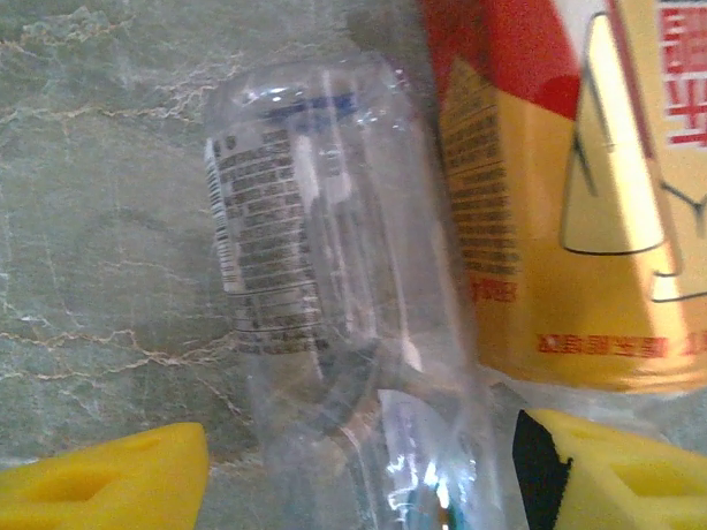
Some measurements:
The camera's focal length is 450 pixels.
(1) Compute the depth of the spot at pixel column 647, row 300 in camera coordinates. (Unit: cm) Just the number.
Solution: 9
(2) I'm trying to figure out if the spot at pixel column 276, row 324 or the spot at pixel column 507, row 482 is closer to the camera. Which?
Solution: spot at pixel column 276, row 324
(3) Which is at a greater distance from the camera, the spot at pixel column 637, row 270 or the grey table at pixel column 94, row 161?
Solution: grey table at pixel column 94, row 161
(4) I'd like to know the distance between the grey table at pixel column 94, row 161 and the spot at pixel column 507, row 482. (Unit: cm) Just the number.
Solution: 16
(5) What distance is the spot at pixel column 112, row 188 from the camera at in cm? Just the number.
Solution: 12
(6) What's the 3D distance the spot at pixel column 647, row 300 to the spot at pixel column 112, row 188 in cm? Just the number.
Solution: 13
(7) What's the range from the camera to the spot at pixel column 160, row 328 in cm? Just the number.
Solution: 13
